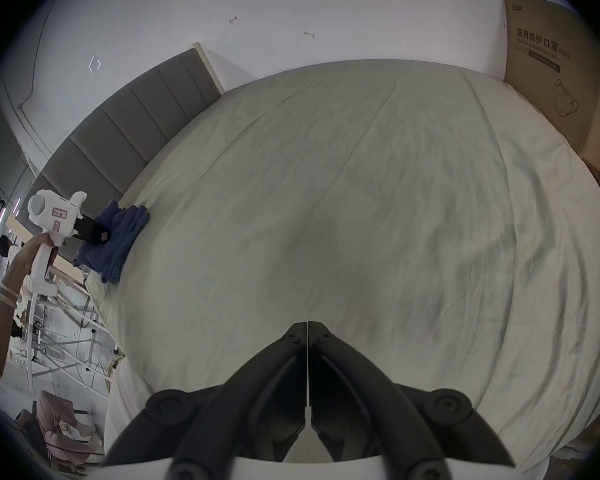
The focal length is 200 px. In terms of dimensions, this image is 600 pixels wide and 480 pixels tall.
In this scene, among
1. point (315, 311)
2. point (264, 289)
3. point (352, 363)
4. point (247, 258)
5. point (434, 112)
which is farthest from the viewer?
point (434, 112)

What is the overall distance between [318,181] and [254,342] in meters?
0.197

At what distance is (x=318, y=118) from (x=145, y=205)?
1.448 feet

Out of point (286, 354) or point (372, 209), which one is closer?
point (286, 354)

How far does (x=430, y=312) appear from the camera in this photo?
0.434 feet

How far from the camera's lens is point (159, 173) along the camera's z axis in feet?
1.554

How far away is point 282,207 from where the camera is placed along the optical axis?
237mm

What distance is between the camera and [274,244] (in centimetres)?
21.3

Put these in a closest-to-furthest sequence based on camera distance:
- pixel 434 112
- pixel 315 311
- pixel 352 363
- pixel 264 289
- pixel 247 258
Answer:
pixel 352 363
pixel 315 311
pixel 264 289
pixel 247 258
pixel 434 112

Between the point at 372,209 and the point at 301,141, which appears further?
the point at 301,141

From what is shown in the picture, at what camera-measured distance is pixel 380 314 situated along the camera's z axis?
14.6 cm

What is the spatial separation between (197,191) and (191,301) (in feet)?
0.674

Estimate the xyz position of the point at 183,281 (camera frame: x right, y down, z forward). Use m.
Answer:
(-0.152, 0.053, 0.227)

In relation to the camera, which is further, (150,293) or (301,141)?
(301,141)

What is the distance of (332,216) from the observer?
210 mm

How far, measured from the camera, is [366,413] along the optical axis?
4.3 cm

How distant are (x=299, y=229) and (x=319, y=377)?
155 millimetres

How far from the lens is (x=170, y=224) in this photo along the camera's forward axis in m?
0.303

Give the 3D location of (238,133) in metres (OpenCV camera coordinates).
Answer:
(-0.145, -0.248, 0.410)

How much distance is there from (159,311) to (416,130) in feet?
1.517

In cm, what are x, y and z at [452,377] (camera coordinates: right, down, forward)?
(11.7, 10.7, 9.9)

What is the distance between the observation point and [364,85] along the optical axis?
399 millimetres

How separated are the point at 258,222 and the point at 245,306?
100 millimetres
